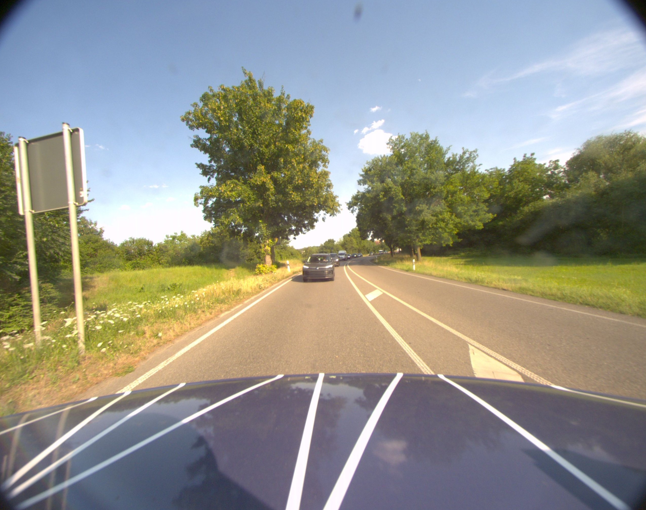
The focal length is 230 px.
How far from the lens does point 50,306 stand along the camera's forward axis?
5966 millimetres

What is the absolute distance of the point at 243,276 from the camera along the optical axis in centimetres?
1770

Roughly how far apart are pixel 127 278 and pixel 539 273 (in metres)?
28.2

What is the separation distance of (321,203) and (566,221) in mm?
33593

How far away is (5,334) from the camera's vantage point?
4789 millimetres

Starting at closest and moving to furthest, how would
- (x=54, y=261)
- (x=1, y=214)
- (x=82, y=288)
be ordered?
(x=1, y=214), (x=54, y=261), (x=82, y=288)

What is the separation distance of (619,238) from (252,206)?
38.2 meters

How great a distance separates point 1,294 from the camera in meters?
5.17

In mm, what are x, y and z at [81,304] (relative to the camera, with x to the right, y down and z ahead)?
(-9787, 1991, 9264)

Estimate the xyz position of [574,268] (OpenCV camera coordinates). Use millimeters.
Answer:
(20688, 1167, 19198)

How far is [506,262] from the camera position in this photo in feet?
92.4

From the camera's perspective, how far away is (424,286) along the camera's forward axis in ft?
36.1

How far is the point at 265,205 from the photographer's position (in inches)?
702

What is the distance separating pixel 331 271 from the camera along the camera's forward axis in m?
13.7

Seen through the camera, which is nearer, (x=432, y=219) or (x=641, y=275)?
(x=641, y=275)

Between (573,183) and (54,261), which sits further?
(573,183)

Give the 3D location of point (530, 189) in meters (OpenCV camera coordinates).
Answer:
(43.58, -13.67, 49.35)

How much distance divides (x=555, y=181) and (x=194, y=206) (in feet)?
189

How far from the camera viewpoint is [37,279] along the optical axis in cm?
660

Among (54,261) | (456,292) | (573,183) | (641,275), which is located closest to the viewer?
(54,261)

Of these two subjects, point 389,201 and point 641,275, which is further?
point 389,201

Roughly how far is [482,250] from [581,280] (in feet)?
123

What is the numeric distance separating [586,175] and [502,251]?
14533 millimetres
